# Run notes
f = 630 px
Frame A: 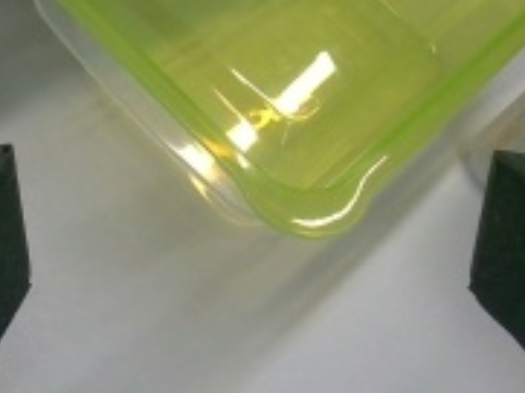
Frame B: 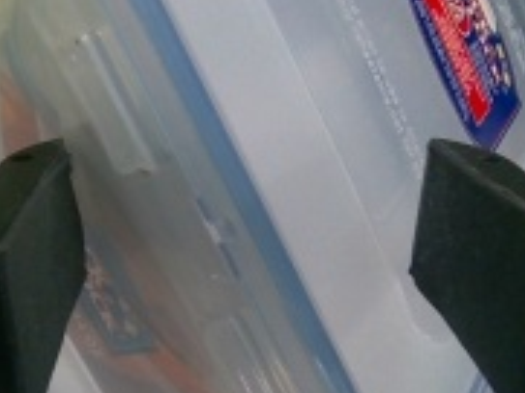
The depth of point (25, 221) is 3.0in.
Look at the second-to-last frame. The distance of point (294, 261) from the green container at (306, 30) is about 3.8in.
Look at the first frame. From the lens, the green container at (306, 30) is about 9.5in away.
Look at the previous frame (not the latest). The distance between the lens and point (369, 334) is 7.6in.
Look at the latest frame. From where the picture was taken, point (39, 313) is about 3.1in away.
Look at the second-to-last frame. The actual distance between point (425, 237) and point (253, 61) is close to 3.4in.
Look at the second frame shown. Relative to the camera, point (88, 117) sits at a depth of 3.6in.
